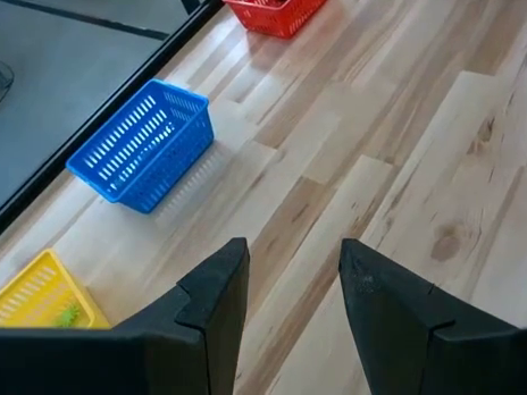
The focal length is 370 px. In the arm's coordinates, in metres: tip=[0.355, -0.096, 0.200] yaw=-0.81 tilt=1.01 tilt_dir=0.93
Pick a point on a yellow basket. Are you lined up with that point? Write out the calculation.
Yellow basket: at (28, 304)
Going straight down, the gripper lands at: (356, 380)
Gap right in the picture ≈ -0.307 m
Gap up in the picture ≈ 0.079 m
Picture right, in the arm's axes = (cos(yaw), sin(yaw)) = (cos(-0.81), sin(-0.81)) = (0.689, -0.724)
Picture up, in the arm's axes = (-sin(yaw), cos(yaw)) = (0.724, 0.689)
Move = gap right × picture right + gap up × picture up = -0.307 × (0.689, -0.724) + 0.079 × (0.724, 0.689) = (-0.154, 0.277) m
Target = tip + move = (0.355, -0.096) + (-0.154, 0.277) = (0.201, 0.181) m
Distance to move = √((-0.154)² + 0.277²) = 0.317 m
Lined up (within 0.02 m)? 0.317 ≥ 0.02, so no
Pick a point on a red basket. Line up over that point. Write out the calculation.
Red basket: at (274, 9)
Going straight down, the gripper lands at: (356, 380)
Gap right in the picture ≈ -0.035 m
Gap up in the picture ≈ 0.426 m
Picture right, in the arm's axes = (cos(yaw), sin(yaw)) = (cos(-0.81), sin(-0.81)) = (0.689, -0.724)
Picture up, in the arm's axes = (-sin(yaw), cos(yaw)) = (0.724, 0.689)
Move = gap right × picture right + gap up × picture up = -0.035 × (0.689, -0.724) + 0.426 × (0.724, 0.689) = (0.284, 0.319) m
Target = tip + move = (0.355, -0.096) + (0.284, 0.319) = (0.639, 0.223) m
Distance to move = √(0.284² + 0.319²) = 0.427 m
Lined up before moving (within 0.02 m)? 0.427 ≥ 0.02, so no
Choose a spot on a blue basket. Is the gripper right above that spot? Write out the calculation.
Blue basket: at (137, 156)
Going straight down, the gripper lands at: (356, 380)
Gap right in the picture ≈ -0.237 m
Gap up in the picture ≈ 0.276 m
Picture right, in the arm's axes = (cos(yaw), sin(yaw)) = (cos(-0.81), sin(-0.81)) = (0.689, -0.724)
Picture up, in the arm's axes = (-sin(yaw), cos(yaw)) = (0.724, 0.689)
Move = gap right × picture right + gap up × picture up = -0.237 × (0.689, -0.724) + 0.276 × (0.724, 0.689) = (0.037, 0.362) m
Target = tip + move = (0.355, -0.096) + (0.037, 0.362) = (0.392, 0.266) m
Distance to move = √(0.037² + 0.362²) = 0.364 m
Lined up (within 0.02 m)? 0.364 ≥ 0.02, so no
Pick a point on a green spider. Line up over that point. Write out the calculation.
Green spider: at (64, 317)
Going straight down, the gripper lands at: (356, 380)
Gap right in the picture ≈ -0.284 m
Gap up in the picture ≈ 0.073 m
Picture right, in the arm's axes = (cos(yaw), sin(yaw)) = (cos(-0.81), sin(-0.81)) = (0.689, -0.724)
Picture up, in the arm's axes = (-sin(yaw), cos(yaw)) = (0.724, 0.689)
Move = gap right × picture right + gap up × picture up = -0.284 × (0.689, -0.724) + 0.073 × (0.724, 0.689) = (-0.143, 0.256) m
Target = tip + move = (0.355, -0.096) + (-0.143, 0.256) = (0.212, 0.160) m
Distance to move = √((-0.143)² + 0.256²) = 0.293 m
Lined up before moving (within 0.02 m)? 0.293 ≥ 0.02, so no
